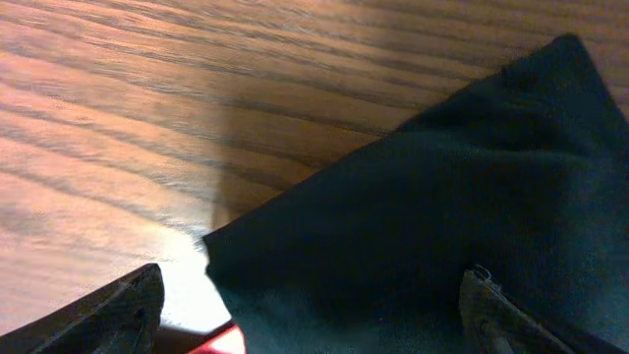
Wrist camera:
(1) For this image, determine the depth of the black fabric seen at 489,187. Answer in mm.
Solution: roughly 119 millimetres
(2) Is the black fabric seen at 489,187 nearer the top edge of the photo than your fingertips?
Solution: yes
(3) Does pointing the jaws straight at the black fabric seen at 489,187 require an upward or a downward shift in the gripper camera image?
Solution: up
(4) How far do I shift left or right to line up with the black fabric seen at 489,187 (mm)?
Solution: 67 millimetres right
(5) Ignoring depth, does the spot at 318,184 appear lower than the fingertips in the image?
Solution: no
